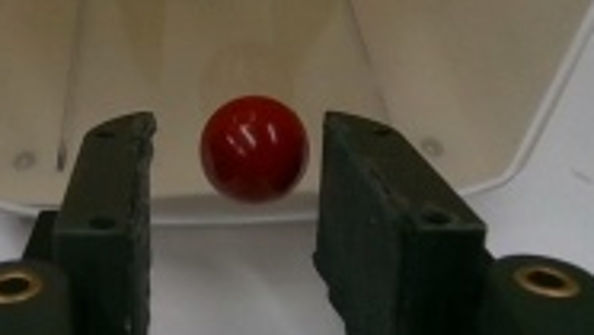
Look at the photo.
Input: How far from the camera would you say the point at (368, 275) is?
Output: Depth: 87 millimetres.
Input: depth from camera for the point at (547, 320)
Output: That's 71 millimetres.
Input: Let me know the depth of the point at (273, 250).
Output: It's roughly 169 millimetres from the lens.
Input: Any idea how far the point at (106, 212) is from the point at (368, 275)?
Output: About 33 millimetres apart.
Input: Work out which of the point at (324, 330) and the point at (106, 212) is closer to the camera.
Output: The nearer one is the point at (106, 212).
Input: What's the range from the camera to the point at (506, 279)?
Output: Somewhere near 76 millimetres.
